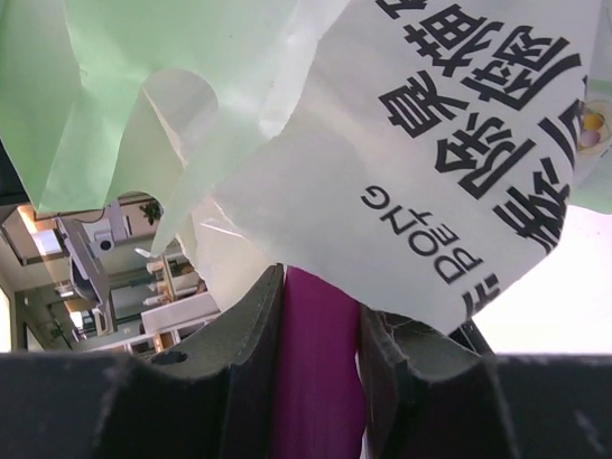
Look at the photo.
Question: For my depth test, please say which of the spot at (379, 364) and the spot at (239, 286) is the farther object.
Answer: Probably the spot at (239, 286).

Question: Estimate how far from the lens the spot at (93, 290) is.
Answer: About 81.2 cm from the camera.

Question: At what distance from the camera does the spot at (498, 387) appear?
Answer: 3.6 cm or so.

Question: What's the distance to the magenta scoop located at (316, 403) from the camera position?
Answer: The magenta scoop located at (316, 403) sits about 9.8 cm away.

Question: What depth would a depth sensor at the camera report for the spot at (462, 36)?
Answer: I'd estimate 11.7 cm.

